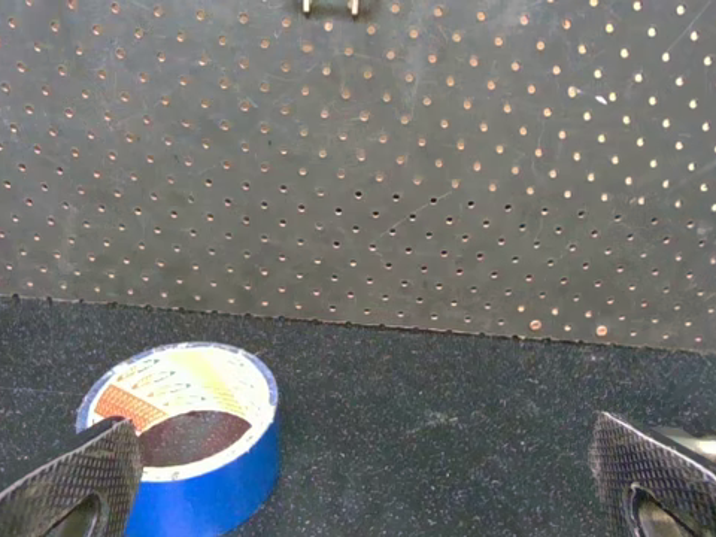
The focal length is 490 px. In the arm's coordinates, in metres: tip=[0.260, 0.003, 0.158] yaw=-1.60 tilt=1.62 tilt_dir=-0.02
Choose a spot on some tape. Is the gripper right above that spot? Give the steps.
Tape: pixel (182, 433)
Where the gripper would land: below the picture
Offset right in the picture ≈ -0.104 m
Offset up in the picture ≈ 0.118 m
Picture right, in the arm's axes = (cos(yaw), sin(yaw)) = (cos(-1.60), sin(-1.60)) = (-0.029, -1.000)
Picture up, in the arm's axes = (-sin(yaw), cos(yaw)) = (1.000, -0.029)
Move = offset right · picture right + offset up · picture up = -0.104 · (-0.029, -1.000) + 0.118 · (1.000, -0.029) = (0.121, 0.101) m
Goal = tip + move = (0.260, 0.003) + (0.121, 0.101) = (0.381, 0.104) m
Distance to move = √(0.121² + 0.101²) = 0.158 m
Lined up (within 0.02 m)? 0.158 ≥ 0.02, so no
